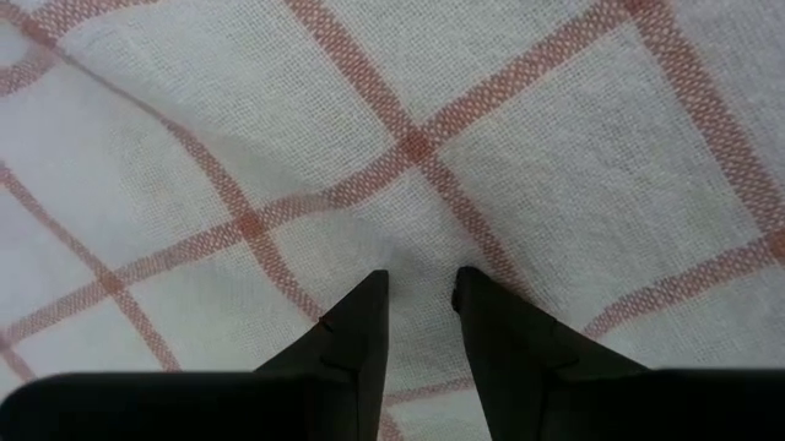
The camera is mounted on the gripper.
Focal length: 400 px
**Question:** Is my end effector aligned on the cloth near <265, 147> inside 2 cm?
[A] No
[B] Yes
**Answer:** [A]

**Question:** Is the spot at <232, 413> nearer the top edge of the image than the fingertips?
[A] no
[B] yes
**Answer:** [A]

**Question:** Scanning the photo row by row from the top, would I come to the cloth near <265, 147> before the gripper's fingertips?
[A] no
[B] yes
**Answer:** [B]

